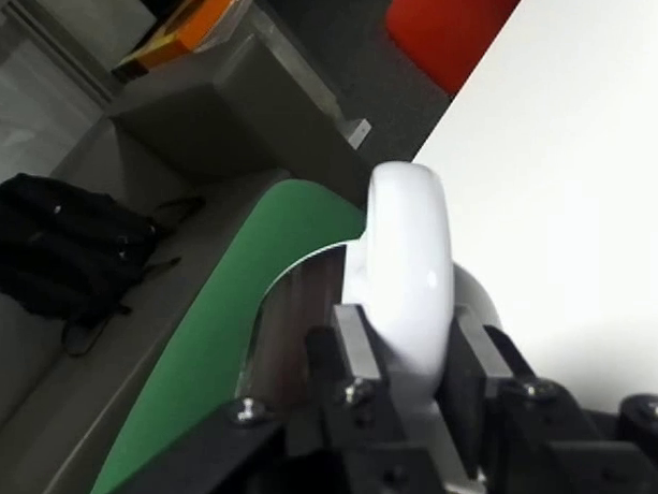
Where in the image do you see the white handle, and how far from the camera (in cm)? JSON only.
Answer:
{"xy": [409, 232], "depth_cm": 16.5}

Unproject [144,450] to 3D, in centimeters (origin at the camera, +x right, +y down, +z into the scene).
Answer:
(-15.6, 17.2, 60.3)

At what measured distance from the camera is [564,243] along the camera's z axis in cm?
45.9

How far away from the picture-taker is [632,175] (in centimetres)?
46.0

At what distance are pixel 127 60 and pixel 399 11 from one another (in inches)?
69.70

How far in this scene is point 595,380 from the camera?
0.380 meters

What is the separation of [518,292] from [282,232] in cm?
29.1

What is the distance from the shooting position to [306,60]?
238.5 centimetres

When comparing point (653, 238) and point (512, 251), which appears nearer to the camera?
point (653, 238)

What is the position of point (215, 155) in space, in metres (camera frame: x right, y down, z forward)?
(-0.289, -0.231, 1.842)

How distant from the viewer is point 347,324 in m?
0.157

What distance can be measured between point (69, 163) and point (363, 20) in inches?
65.16

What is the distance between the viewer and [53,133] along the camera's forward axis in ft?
8.346

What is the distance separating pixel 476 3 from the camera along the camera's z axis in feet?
2.835

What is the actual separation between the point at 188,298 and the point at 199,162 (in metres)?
0.532

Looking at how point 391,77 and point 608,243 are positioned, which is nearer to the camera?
point 608,243

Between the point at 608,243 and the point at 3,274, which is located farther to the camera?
the point at 3,274

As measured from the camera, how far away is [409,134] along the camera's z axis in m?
2.270
